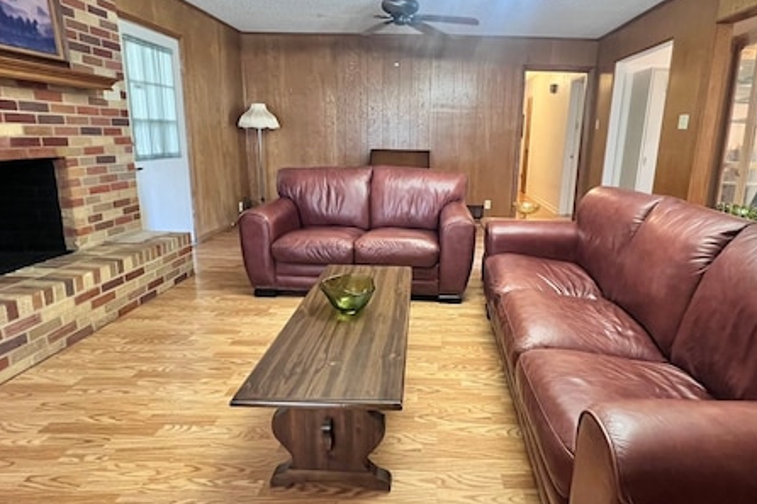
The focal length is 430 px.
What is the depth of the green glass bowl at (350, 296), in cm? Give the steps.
Endpoints: (319, 286), (375, 286)
Actual span ≈ 21.8 cm
Apparent span = 375 - 319 = 56 px
Depth = focal length × actual span / apparent span = 430 × 21.8 / 56 = 167.4 cm
